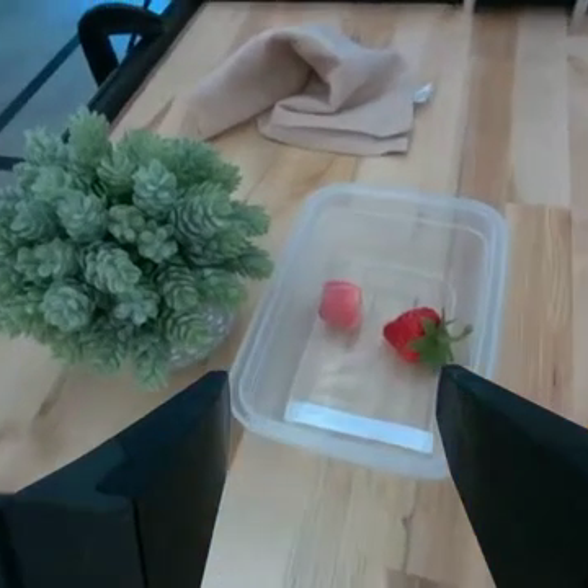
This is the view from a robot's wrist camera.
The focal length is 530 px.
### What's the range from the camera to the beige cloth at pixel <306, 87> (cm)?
47.3cm

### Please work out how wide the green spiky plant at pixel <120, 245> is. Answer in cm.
13.5cm

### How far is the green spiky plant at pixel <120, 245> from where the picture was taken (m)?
0.248m

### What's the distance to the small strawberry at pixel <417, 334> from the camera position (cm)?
29.7cm

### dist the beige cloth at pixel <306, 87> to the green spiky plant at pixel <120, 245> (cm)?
29.6cm

